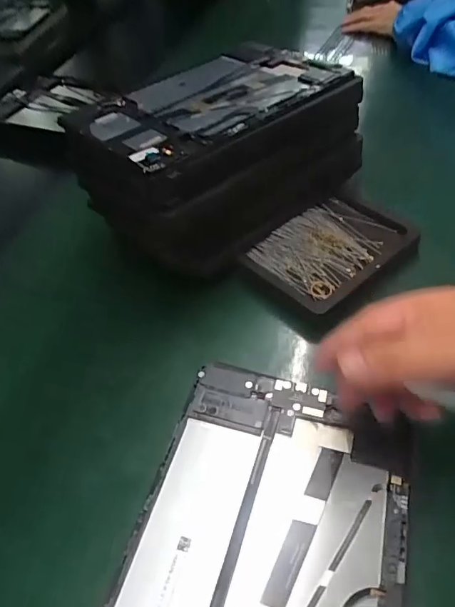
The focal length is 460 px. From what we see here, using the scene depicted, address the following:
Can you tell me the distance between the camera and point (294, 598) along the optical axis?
242 millimetres

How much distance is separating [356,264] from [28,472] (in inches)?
15.38

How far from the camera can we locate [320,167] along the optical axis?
1.476 ft

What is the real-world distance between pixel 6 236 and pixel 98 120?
0.455 meters

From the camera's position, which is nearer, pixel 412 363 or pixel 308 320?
pixel 412 363

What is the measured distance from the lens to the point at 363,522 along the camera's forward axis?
264 mm

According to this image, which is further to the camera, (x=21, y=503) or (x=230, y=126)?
(x=21, y=503)

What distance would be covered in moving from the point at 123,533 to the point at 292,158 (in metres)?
0.414

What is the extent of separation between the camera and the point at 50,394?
473mm

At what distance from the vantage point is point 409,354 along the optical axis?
23.4 cm

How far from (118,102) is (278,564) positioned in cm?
38.6

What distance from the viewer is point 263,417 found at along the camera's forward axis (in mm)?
308

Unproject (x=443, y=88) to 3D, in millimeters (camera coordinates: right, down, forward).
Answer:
(326, -323, 688)

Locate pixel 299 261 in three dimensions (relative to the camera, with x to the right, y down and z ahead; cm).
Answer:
(6.6, -3.8, 42.0)

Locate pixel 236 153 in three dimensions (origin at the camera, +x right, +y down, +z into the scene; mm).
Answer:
(7, -121, 370)

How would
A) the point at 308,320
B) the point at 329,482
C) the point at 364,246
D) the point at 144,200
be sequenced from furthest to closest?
the point at 364,246
the point at 308,320
the point at 144,200
the point at 329,482

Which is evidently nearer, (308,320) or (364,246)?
(308,320)

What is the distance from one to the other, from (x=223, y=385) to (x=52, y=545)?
29.1 cm

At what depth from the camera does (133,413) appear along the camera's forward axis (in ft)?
1.589

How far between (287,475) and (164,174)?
8.80 inches

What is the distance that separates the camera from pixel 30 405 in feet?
1.549

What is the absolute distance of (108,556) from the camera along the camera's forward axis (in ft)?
1.526

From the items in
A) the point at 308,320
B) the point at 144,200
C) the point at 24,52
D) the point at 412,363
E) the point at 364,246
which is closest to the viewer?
the point at 412,363
